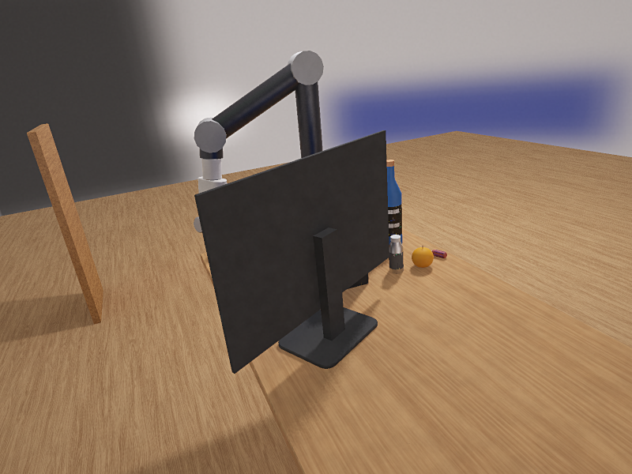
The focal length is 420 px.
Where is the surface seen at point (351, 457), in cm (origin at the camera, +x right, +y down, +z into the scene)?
(6.0, 38.0, 72.6)

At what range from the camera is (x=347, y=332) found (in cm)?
103.8

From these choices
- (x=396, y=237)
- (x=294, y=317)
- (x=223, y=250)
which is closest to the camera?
(x=223, y=250)

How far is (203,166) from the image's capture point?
1.317 m

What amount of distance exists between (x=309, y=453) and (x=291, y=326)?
26.4cm

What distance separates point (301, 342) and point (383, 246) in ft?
1.176

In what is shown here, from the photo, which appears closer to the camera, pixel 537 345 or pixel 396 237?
pixel 537 345

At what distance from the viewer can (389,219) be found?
145.6cm

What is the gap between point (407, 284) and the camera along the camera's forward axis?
1.245 meters

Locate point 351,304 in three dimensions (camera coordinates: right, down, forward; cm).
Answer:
(9.8, 18.8, 117.4)

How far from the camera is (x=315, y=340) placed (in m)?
1.021

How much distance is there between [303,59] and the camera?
4.006 ft

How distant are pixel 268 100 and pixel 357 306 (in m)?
0.660

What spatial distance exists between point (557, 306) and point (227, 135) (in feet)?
6.422

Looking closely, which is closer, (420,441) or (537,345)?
(420,441)

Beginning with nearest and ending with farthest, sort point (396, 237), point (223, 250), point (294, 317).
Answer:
point (223, 250)
point (294, 317)
point (396, 237)

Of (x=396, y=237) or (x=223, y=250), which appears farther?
(x=396, y=237)

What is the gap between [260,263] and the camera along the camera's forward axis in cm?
81.7

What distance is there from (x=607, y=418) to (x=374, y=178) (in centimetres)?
68.4

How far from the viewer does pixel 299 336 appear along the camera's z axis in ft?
3.428

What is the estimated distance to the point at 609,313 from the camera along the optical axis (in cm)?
216.4

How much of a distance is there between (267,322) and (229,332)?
0.099 meters

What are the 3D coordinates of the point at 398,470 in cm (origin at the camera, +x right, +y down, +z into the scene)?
(13.6, 38.5, 69.6)
